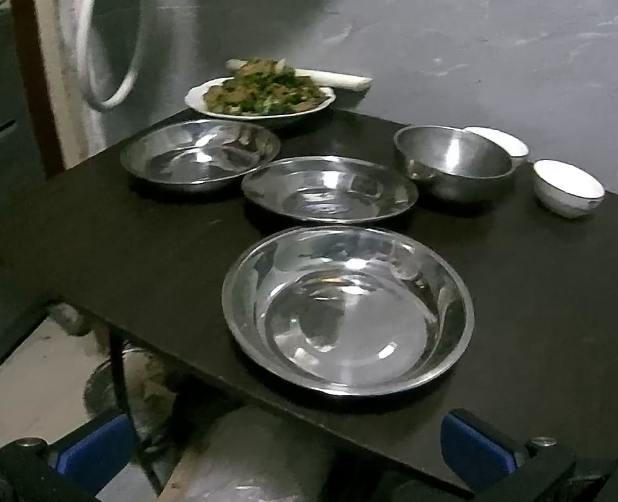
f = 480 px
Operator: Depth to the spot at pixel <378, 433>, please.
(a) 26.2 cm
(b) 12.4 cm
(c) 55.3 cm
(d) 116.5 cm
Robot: (a) 26.2 cm
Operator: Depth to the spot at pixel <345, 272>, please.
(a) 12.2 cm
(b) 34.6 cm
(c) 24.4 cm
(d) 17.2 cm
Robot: (b) 34.6 cm
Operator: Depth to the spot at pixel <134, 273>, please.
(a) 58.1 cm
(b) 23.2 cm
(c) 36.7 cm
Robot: (c) 36.7 cm
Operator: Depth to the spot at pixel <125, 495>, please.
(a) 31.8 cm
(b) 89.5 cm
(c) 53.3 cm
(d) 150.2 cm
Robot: (b) 89.5 cm
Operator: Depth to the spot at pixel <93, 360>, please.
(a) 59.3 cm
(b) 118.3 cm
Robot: (b) 118.3 cm
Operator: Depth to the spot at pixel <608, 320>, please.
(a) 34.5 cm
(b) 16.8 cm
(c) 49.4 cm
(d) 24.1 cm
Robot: (a) 34.5 cm
